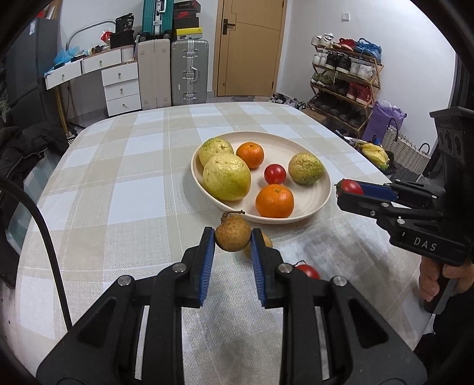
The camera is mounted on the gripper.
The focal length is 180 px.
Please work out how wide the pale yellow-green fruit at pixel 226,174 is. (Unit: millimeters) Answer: approximately 61 millimeters
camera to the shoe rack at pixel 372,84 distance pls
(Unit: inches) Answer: approximately 44.5 inches
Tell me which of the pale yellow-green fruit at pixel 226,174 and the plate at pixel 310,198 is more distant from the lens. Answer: the plate
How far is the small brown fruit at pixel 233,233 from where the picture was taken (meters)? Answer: approximately 0.116 meters
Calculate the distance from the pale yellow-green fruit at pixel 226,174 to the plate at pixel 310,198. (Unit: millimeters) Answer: approximately 144 millimeters
